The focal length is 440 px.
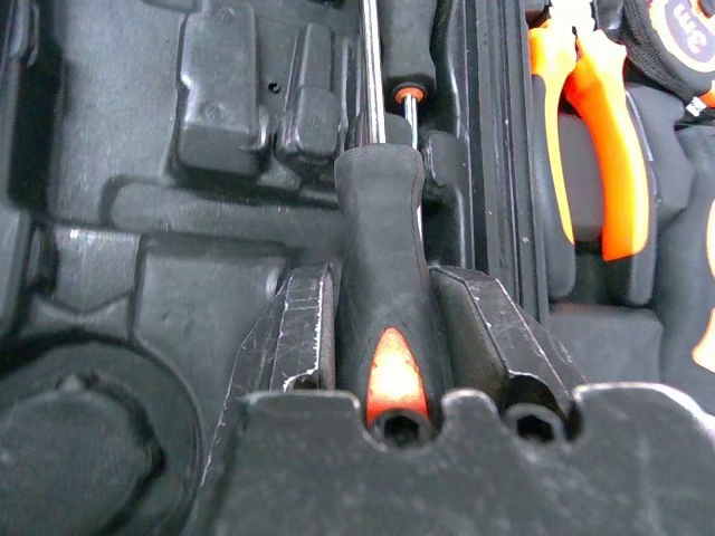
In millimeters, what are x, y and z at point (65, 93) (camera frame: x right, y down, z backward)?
(-76, -46, -115)

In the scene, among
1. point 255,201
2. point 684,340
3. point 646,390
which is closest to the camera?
point 646,390

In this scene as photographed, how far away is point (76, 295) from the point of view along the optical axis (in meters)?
0.102

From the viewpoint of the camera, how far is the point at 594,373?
0.451 ft

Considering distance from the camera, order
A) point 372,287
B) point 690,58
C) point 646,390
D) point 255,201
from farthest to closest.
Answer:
point 690,58, point 255,201, point 372,287, point 646,390

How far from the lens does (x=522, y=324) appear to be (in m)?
0.070

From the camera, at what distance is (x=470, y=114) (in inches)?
5.58

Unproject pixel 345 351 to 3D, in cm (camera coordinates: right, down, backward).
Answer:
(-0.1, 1.4, -7.5)

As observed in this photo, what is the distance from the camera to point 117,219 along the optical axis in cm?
11.3

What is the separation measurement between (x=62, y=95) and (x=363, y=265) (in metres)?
0.094

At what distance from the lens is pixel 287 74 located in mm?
134

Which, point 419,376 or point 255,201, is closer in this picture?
point 419,376

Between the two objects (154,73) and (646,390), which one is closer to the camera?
(646,390)

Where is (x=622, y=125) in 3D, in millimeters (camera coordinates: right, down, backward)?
(98, -51, -161)

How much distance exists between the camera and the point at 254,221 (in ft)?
0.408

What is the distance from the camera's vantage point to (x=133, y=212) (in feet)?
0.376

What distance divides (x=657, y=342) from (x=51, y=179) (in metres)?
0.188

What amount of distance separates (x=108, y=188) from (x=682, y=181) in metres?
0.196

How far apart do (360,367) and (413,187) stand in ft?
0.148

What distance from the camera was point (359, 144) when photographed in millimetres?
124

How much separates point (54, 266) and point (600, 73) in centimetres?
18.6

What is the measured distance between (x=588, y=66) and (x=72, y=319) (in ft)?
0.610

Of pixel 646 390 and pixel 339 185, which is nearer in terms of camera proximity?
pixel 646 390
